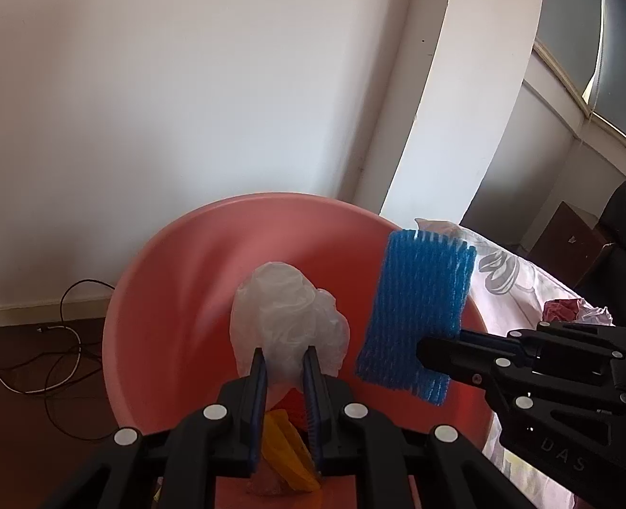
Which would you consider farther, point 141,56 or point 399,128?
point 399,128

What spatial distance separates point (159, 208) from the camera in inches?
20.30

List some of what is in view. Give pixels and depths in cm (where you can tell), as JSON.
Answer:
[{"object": "pink basin", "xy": [155, 321], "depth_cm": 15.6}, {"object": "blue foam net sleeve", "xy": [417, 312]}, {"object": "crumpled white plastic bag", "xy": [283, 317], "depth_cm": 11.3}]

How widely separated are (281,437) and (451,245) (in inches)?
8.32

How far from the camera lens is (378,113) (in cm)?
54.0

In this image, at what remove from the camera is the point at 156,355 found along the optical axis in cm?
15.1

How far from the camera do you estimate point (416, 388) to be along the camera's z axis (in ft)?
0.469

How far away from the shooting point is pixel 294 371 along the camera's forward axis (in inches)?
4.27

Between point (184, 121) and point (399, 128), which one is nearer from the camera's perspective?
point (184, 121)

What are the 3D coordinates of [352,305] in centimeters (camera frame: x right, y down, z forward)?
(3.6, 4.5, 26.2)

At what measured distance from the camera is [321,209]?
0.229m

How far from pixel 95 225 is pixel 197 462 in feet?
1.959

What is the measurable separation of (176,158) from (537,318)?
1.931 ft

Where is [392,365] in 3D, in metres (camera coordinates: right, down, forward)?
(0.045, 0.060, 0.150)

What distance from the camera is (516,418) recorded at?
69 mm

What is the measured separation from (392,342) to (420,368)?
2.2cm

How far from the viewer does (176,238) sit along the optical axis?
0.169m

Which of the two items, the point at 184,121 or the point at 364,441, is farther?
the point at 184,121
